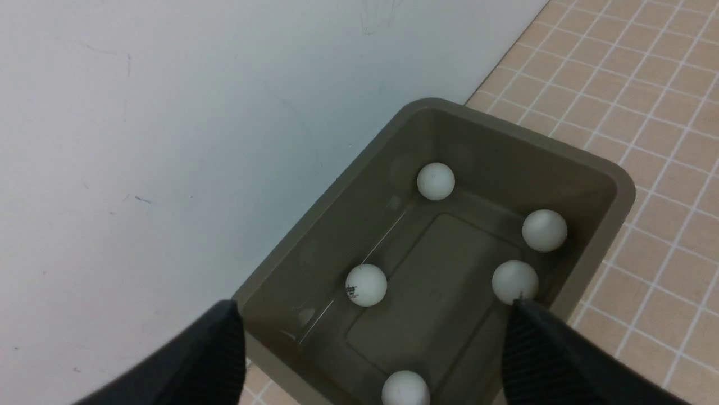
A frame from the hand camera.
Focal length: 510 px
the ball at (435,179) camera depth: 52 centimeters
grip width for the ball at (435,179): 4 centimeters
